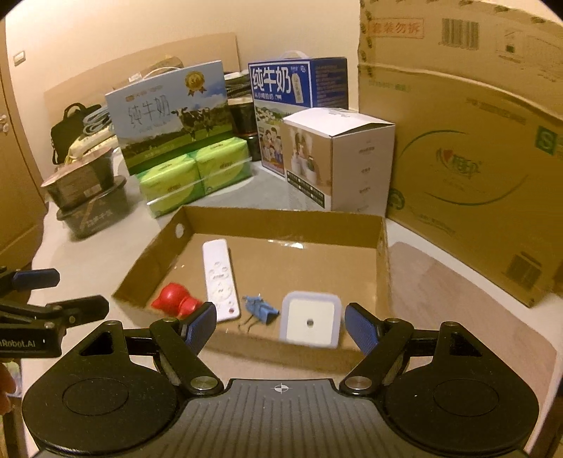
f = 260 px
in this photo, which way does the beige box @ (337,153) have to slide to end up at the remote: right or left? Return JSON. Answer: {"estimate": "left"}
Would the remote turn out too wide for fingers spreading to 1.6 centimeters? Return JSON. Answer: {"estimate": true}
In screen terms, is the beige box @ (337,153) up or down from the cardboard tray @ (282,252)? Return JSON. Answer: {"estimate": "up"}
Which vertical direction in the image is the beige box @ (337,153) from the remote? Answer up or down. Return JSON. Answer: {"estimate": "up"}
